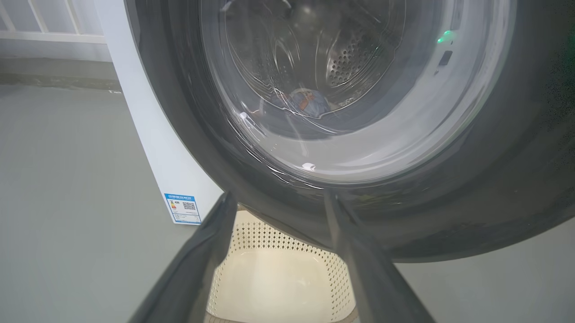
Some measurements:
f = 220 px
- Estimate, in the real 3D scene, the distance from the surface at (494, 300) to the blue label located at (182, 209). [millimeters] Number only.
= 741
- As seen in the photo, which lies farther from the camera: the surface at (334, 312) or the blue label located at (182, 209)?
= blue label located at (182, 209)
- Estimate the camera's range to the surface at (494, 300). [millimeters] Number only.
= 473
- Is the surface at (108, 231) further away from the camera than the surface at (118, 64)? (yes/no)
= Yes
- For this image, determine the depth of the surface at (228, 266). [millimeters] Number only.
= 483
- In this picture, how far from the camera is the surface at (53, 254)? [millimeters] Number only.
= 451
- camera to the surface at (248, 291) distance pls
[millimeters] Number only.
= 456
